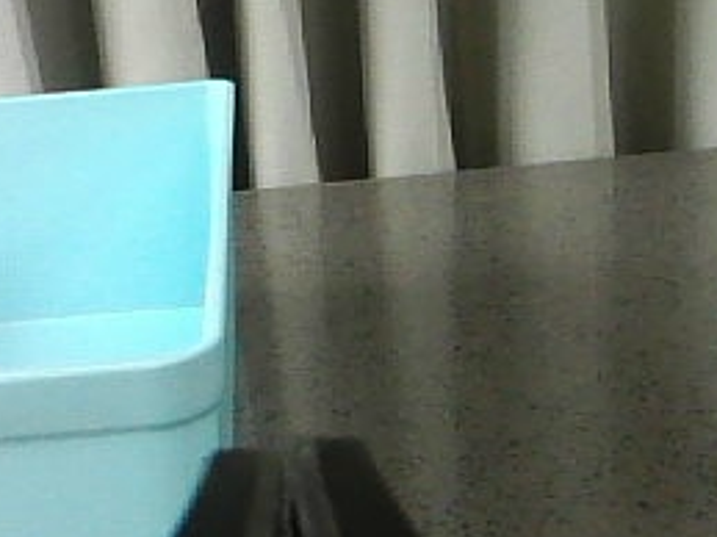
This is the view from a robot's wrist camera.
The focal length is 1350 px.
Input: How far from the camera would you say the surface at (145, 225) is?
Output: 59 centimetres
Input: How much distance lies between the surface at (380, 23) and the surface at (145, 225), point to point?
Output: 24 centimetres
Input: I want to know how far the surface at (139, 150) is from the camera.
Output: 58 centimetres
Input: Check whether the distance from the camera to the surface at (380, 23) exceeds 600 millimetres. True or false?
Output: true
